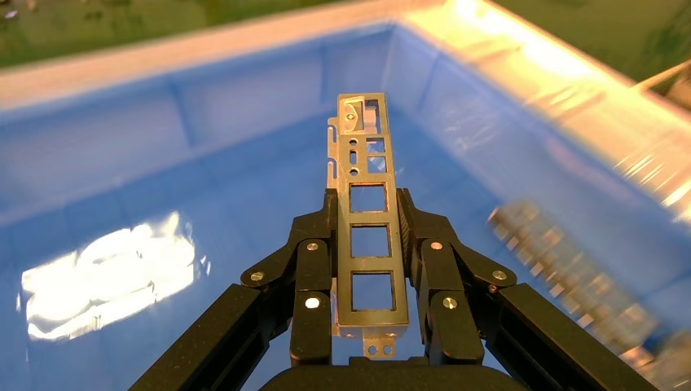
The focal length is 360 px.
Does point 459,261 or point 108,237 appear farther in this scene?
point 108,237

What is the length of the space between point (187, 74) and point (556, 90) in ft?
1.237

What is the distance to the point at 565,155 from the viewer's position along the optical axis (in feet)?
0.779

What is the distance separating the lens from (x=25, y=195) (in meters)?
0.218

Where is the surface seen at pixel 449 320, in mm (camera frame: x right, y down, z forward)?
(25, 30, 87)

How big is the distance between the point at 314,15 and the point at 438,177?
281 millimetres

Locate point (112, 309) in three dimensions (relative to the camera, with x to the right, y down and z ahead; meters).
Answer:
(-0.131, 0.061, 0.196)

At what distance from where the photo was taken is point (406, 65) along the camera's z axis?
0.312 meters

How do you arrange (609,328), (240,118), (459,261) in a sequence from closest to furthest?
(459,261), (609,328), (240,118)

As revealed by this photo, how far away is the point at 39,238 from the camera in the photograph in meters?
0.216

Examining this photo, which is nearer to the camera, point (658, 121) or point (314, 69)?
point (314, 69)

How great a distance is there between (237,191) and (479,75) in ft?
0.648

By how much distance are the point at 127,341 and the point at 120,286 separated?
0.034m

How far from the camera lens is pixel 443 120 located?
0.304 meters

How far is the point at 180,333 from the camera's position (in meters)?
0.192

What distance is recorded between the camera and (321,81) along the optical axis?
0.295m

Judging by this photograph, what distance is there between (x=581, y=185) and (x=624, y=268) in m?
0.061

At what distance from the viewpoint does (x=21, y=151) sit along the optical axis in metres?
0.199

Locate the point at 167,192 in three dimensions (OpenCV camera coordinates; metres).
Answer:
(-0.125, -0.005, 0.246)

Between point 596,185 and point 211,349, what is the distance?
24.8 centimetres

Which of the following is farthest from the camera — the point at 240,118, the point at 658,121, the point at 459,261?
the point at 658,121

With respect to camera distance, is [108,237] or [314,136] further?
[314,136]

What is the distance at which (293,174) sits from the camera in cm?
27.0
